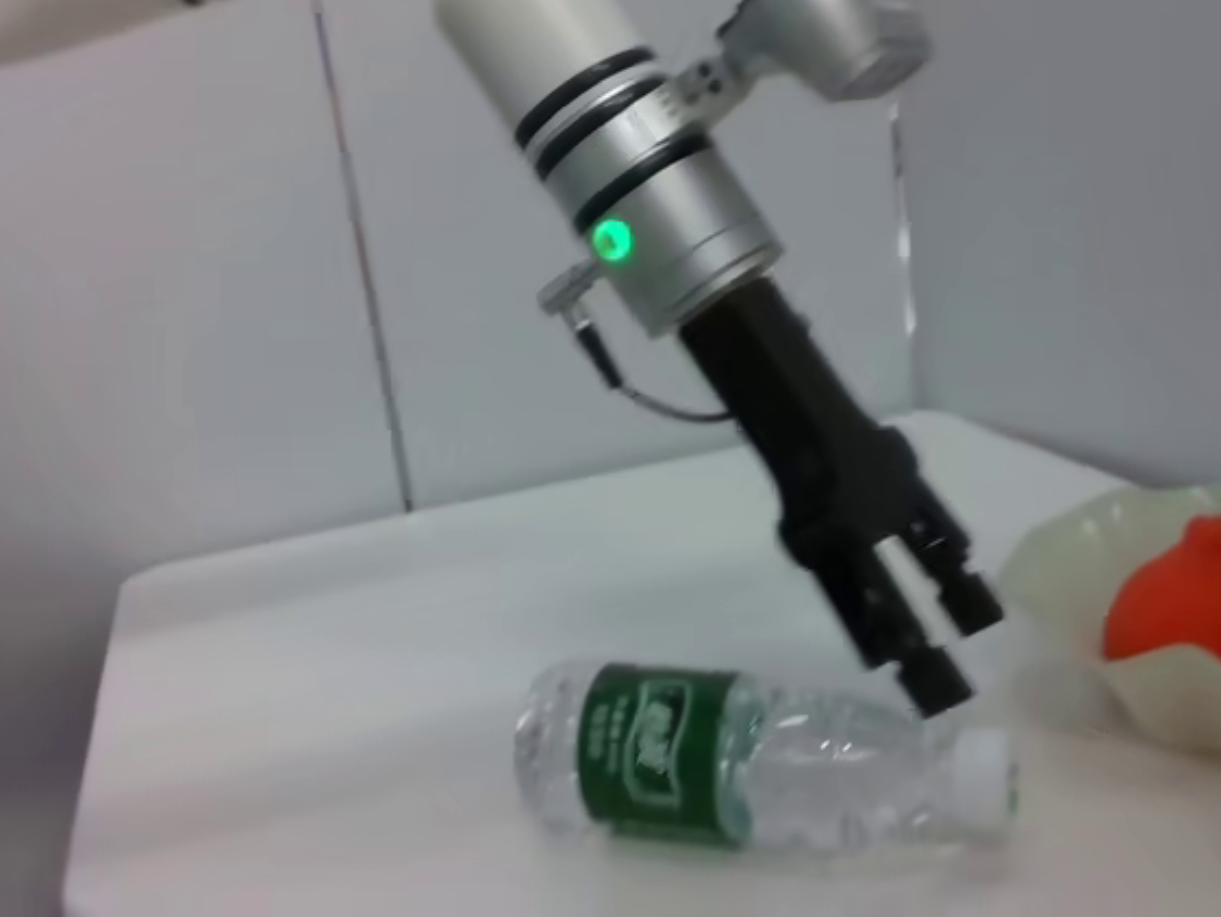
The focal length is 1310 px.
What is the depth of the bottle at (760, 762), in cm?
46.7
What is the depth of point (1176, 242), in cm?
74.8
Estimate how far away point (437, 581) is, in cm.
78.5
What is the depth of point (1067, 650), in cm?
54.5
